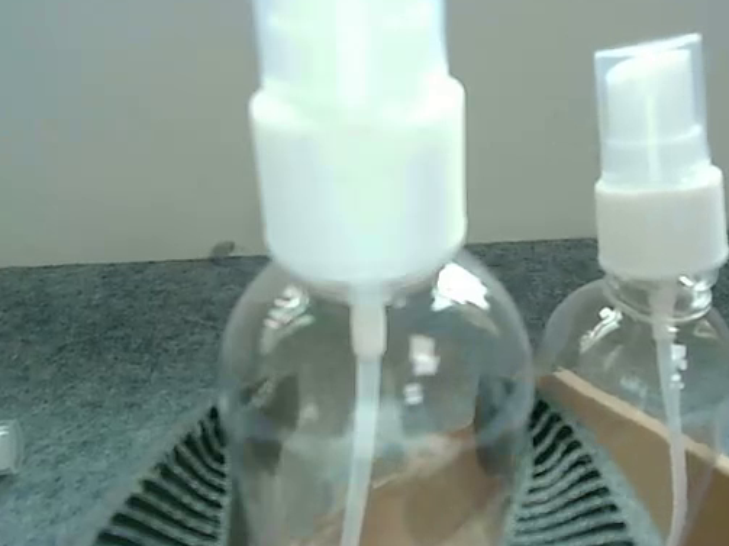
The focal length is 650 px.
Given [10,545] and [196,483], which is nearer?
[196,483]

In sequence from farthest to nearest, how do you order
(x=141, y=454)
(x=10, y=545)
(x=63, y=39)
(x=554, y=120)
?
(x=554, y=120)
(x=63, y=39)
(x=141, y=454)
(x=10, y=545)

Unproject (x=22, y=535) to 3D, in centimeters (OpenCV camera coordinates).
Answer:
(-10.3, 7.9, 20.2)

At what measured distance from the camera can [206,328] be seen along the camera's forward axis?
0.287 m

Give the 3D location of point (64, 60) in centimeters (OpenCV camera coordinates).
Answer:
(-12.8, -9.1, 28.2)

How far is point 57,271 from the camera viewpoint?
327 mm

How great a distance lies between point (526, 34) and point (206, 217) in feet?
0.578

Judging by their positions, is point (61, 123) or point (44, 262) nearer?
point (61, 123)

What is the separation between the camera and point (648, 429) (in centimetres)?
14.0

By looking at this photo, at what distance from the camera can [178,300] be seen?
30.5cm

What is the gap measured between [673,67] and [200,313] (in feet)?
0.753

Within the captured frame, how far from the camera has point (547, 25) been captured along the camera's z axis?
0.963 feet

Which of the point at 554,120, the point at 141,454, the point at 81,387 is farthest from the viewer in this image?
the point at 554,120

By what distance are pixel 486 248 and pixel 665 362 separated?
21.5 cm

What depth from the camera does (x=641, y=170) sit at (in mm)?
116

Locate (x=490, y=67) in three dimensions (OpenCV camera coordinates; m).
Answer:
(0.059, -0.096, 0.302)

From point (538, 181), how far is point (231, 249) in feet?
0.533

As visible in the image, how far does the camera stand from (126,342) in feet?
0.917

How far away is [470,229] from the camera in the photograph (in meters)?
0.345

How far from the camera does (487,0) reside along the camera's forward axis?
286mm

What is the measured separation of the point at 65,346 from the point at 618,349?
228 millimetres

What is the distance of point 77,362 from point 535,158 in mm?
231
